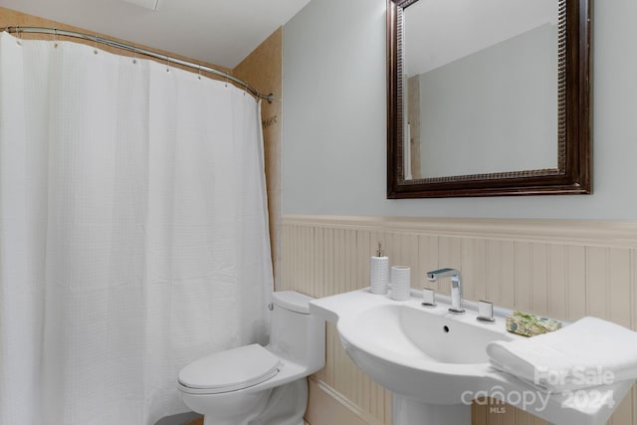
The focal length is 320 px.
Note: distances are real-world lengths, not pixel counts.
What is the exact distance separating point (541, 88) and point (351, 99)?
78 centimetres

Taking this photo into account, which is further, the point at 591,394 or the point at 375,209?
the point at 375,209

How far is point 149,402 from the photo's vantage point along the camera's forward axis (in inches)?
59.0

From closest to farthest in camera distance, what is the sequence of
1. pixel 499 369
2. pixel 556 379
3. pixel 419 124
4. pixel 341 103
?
pixel 556 379, pixel 499 369, pixel 419 124, pixel 341 103

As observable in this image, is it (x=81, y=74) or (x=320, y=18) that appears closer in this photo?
(x=81, y=74)

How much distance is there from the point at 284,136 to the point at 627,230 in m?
1.62

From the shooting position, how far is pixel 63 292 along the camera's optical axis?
4.27 ft

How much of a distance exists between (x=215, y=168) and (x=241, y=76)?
3.70 ft

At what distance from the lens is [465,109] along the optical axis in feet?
3.54

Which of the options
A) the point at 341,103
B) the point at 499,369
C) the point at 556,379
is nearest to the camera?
the point at 556,379

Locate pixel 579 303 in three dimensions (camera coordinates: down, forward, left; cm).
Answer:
(24, 84, -69)

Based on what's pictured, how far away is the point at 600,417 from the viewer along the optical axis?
51cm

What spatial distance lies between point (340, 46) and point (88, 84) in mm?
1138

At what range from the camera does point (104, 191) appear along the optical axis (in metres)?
1.39

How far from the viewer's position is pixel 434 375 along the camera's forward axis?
2.07 feet

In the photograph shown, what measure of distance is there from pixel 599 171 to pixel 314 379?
154cm

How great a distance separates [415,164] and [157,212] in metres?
1.20

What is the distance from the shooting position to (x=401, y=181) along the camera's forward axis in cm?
125

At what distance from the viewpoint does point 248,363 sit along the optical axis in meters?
1.48

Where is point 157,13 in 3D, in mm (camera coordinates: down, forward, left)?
(-1165, 1867, 941)

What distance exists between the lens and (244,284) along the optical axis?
1873 mm

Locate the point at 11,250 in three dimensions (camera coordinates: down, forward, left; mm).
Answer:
(146, 1235, 1189)

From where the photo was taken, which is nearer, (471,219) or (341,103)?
(471,219)
